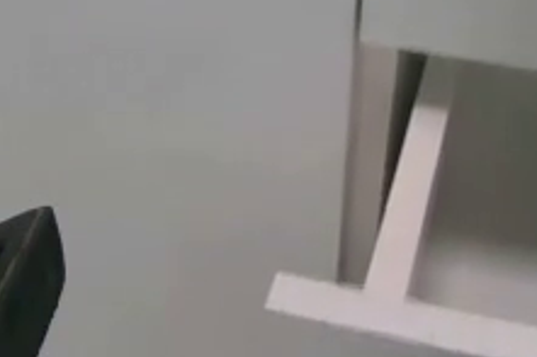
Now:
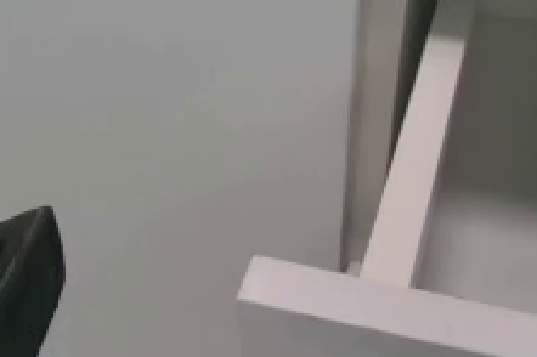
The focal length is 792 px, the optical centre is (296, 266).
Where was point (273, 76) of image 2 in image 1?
[275, 139]
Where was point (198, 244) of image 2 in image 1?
[203, 284]
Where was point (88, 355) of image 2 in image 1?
out of view
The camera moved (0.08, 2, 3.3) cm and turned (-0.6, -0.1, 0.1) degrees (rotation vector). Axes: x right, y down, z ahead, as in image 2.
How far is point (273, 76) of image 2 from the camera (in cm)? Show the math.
Match in image 1: (275, 139)
Lens distortion: small
Corrected for the turn = (275, 139) rotated by (0.6, 0.1, -0.1) degrees = (276, 131)
Disparity in y = 131 - 76 = 55 px
Pixels from centre = 131 - 266 = -135 px
Depth = (focal length * move down - pixels from centre * move ahead) / disparity = (792 * 2 - (-135) * 3.3) / 55 = (1584 - (-445.5)) / 55 = 2029.5 / 55 = 36.9 cm
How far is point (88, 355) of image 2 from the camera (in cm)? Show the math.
Match in image 1: out of view, so can't triangulate
Depth ~ 59.4 cm
